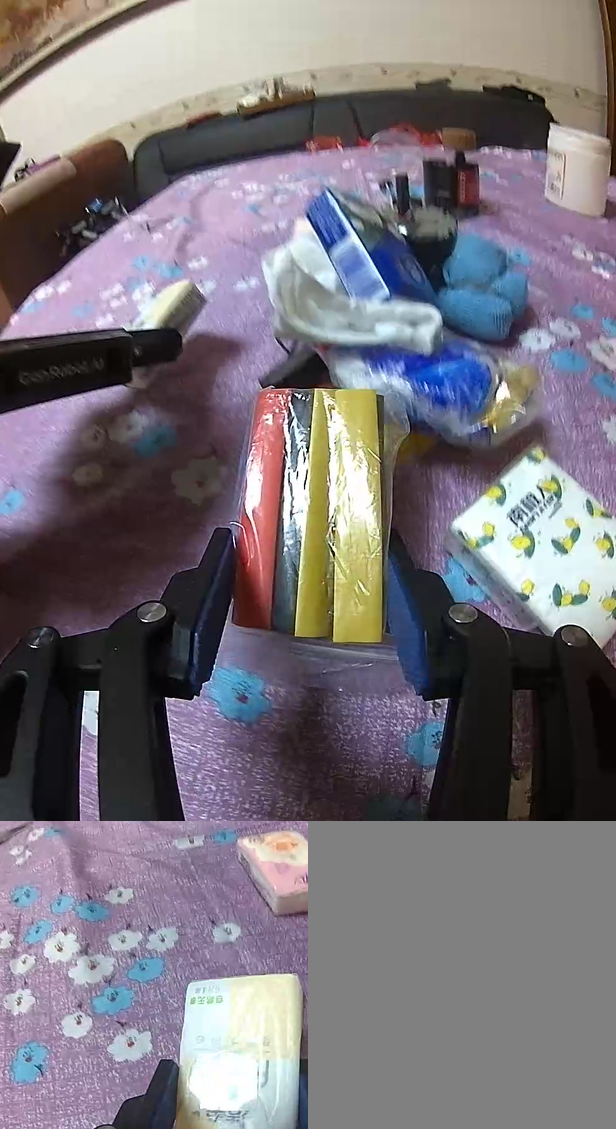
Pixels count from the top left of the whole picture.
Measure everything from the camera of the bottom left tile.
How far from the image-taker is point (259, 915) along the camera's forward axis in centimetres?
21.6

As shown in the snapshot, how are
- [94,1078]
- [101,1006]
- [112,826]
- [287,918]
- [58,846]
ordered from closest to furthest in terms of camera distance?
[94,1078], [101,1006], [287,918], [58,846], [112,826]

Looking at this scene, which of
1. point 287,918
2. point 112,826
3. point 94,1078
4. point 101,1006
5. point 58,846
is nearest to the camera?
point 94,1078

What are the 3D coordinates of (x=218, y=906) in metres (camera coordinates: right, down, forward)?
(0.043, -0.047, 0.226)

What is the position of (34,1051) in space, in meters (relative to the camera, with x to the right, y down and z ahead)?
(-0.065, 0.039, 0.168)

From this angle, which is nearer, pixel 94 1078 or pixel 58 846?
pixel 94 1078

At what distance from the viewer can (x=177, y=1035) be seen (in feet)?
0.546

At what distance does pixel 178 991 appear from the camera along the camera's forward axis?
0.603ft

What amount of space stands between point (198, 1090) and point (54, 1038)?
0.091 m

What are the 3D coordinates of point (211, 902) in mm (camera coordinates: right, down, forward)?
(39, -51, 230)

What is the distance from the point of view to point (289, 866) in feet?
0.695

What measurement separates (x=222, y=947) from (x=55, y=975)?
10.3 centimetres

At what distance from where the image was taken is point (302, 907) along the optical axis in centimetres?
20.9

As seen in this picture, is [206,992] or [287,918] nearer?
[206,992]

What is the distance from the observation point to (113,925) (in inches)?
8.76

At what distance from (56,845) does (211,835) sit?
146 mm

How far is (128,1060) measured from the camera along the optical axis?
0.160m

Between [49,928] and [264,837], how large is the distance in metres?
0.174

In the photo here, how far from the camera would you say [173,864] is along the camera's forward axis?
263 mm

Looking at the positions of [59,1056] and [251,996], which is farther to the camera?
[59,1056]

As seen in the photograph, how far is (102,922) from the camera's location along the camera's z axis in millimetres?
224

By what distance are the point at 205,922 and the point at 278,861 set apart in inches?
2.75

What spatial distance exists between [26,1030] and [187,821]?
0.251 meters
